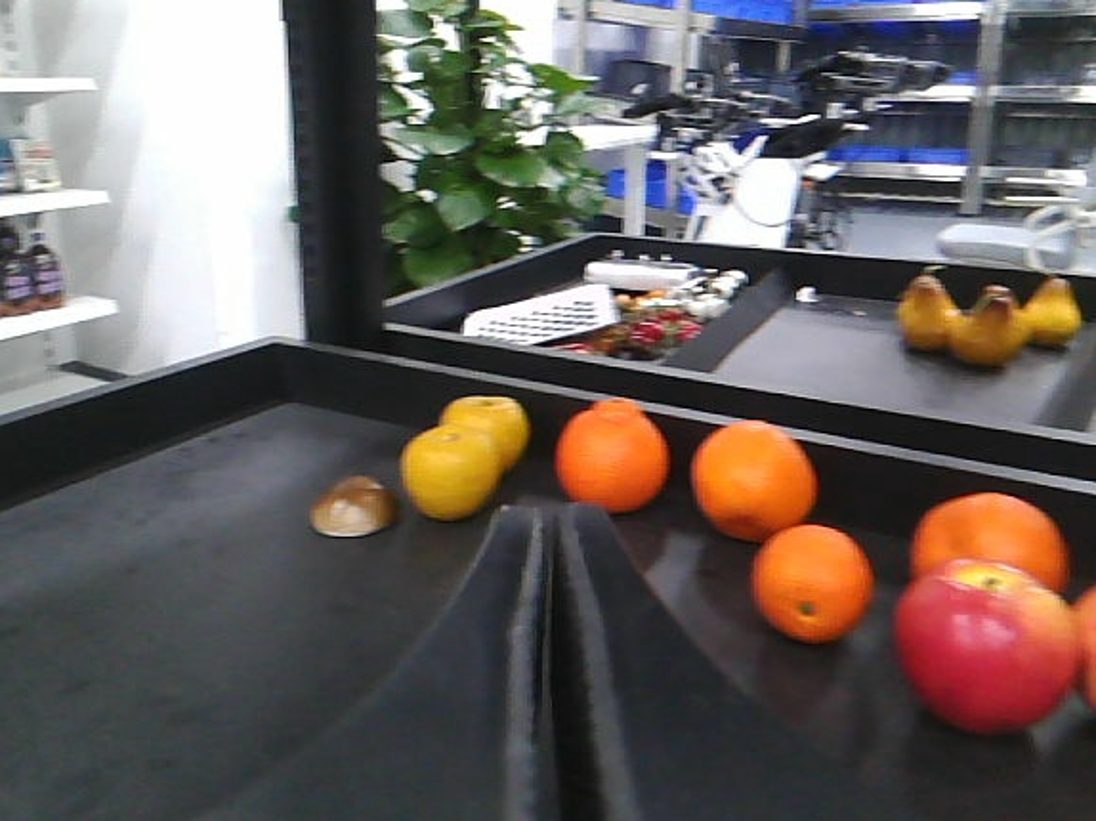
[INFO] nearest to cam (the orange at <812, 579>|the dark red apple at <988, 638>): The dark red apple.
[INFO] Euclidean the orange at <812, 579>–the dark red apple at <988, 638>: 11.4 cm.
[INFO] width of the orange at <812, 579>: 7.5 cm.
